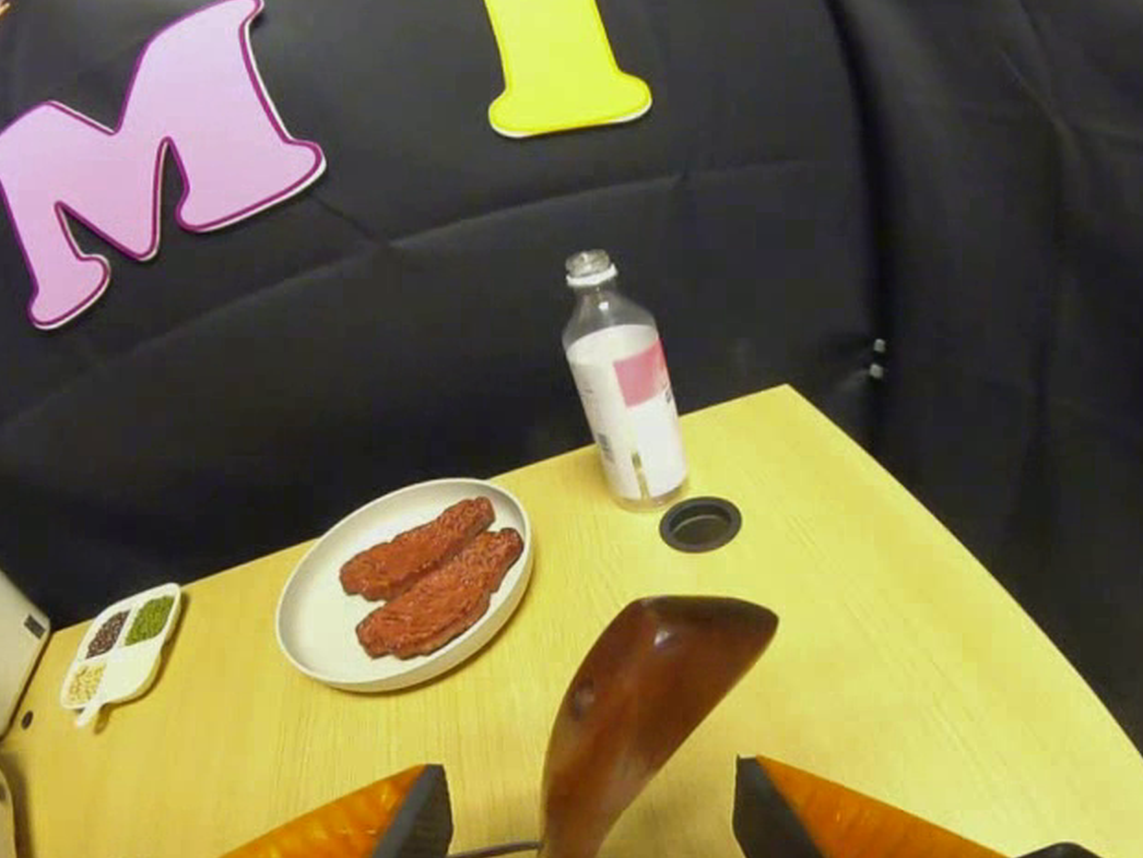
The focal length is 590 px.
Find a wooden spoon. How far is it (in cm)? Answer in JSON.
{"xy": [681, 644], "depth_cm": 9.4}
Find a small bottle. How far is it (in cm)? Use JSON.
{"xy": [607, 336], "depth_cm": 34.8}
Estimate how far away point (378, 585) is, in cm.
41.1
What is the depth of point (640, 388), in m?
0.364
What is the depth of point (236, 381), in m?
0.510
